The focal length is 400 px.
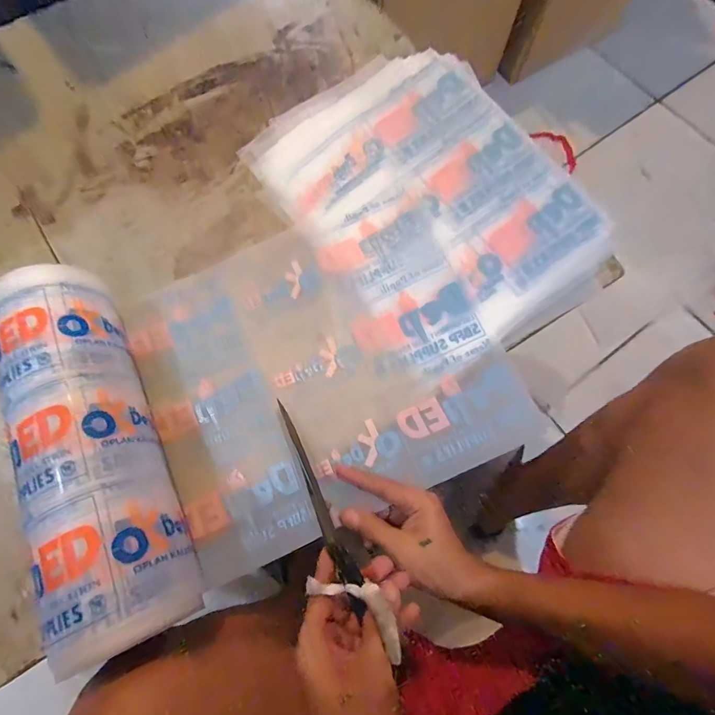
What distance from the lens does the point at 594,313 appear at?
2.841 ft

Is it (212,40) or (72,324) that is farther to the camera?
(212,40)

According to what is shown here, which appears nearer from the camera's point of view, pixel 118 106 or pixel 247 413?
pixel 247 413

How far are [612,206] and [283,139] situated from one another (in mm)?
952

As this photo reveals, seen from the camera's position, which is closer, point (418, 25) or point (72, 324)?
point (72, 324)

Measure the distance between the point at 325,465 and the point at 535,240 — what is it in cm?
33.3

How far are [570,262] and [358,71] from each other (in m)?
0.378

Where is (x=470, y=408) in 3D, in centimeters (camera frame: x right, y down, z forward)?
(11.5, 5.3, 40.8)

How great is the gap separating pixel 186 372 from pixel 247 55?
46.7 cm

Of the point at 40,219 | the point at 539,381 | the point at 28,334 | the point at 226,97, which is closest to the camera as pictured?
the point at 28,334

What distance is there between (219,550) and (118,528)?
9.1cm

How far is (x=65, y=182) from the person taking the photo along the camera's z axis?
19.97 inches

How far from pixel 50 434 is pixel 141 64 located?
52.9cm

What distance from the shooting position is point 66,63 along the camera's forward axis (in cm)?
54.8

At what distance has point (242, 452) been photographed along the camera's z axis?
1.273ft

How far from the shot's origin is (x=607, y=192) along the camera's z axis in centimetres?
107.9

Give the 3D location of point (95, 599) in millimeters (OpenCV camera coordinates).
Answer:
(-182, 168, 261)

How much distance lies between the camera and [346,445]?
391 millimetres

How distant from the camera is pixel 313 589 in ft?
0.987

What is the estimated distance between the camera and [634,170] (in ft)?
3.294

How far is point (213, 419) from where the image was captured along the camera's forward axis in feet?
1.318

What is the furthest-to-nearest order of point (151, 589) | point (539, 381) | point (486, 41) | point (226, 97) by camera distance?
point (486, 41), point (539, 381), point (226, 97), point (151, 589)

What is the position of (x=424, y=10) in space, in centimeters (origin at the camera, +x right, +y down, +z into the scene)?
(15.8, -82.5, 98.7)
